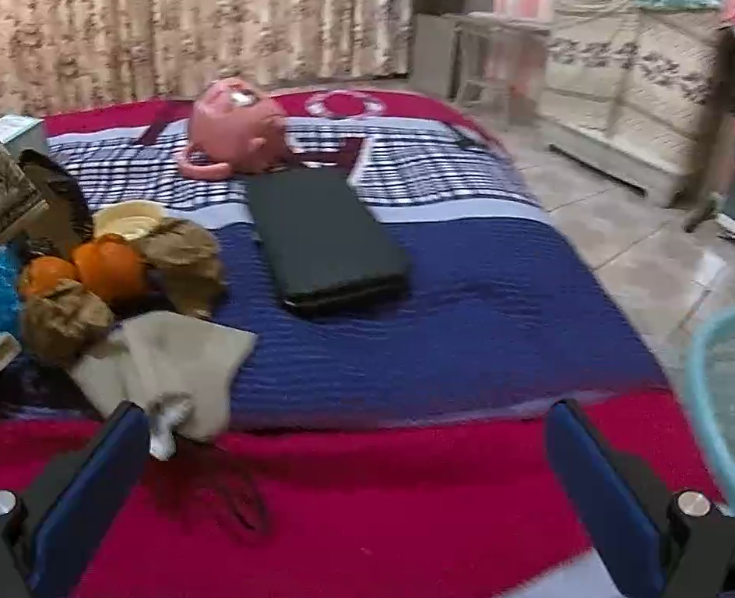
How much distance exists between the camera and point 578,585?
0.502ft

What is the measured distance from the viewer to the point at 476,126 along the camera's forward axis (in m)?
0.55

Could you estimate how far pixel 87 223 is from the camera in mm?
265

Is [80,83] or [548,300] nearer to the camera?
[548,300]

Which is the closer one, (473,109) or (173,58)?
(173,58)

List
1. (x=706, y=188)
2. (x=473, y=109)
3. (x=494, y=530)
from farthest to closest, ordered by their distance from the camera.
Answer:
1. (x=473, y=109)
2. (x=706, y=188)
3. (x=494, y=530)

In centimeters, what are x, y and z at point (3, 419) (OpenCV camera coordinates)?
(-17.1, 6.1, 17.4)

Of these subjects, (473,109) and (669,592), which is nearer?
(669,592)

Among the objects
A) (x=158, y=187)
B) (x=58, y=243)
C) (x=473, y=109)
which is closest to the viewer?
(x=58, y=243)

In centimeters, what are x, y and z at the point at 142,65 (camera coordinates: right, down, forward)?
(-113.3, -116.4, 201.7)

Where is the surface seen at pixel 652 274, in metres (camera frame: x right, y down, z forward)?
(0.875, -0.058, 1.283)

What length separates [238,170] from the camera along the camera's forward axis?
39.1 cm

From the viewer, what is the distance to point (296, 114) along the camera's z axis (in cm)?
48.6

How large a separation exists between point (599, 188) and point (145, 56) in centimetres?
221.8

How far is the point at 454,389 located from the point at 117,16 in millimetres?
2434

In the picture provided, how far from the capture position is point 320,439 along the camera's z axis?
0.639 feet

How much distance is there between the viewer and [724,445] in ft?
0.65

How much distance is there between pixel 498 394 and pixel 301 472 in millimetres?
99

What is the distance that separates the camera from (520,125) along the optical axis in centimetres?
230.7

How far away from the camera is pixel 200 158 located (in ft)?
1.29

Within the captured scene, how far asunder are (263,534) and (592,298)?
249 mm

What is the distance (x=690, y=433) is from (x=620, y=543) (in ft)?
0.64

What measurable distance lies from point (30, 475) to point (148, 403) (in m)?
0.07
